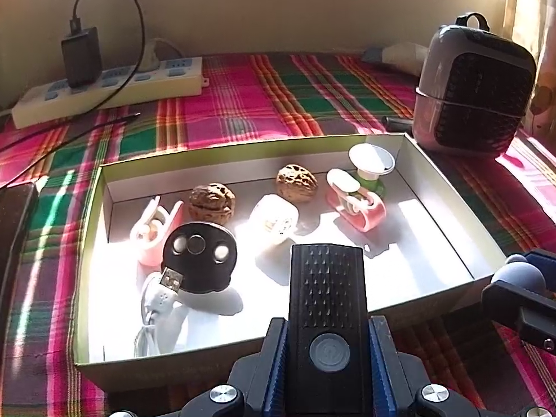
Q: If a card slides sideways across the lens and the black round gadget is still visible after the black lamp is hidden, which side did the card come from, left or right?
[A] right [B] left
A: [A]
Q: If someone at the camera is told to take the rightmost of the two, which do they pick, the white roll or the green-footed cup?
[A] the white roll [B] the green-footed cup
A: [B]
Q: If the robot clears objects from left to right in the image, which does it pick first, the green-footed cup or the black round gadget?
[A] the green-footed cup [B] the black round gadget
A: [B]
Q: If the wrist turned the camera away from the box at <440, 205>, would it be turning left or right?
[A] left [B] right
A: [A]
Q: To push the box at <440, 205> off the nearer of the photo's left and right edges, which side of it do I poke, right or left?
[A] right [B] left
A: [B]
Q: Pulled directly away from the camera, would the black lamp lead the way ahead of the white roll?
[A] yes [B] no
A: [B]
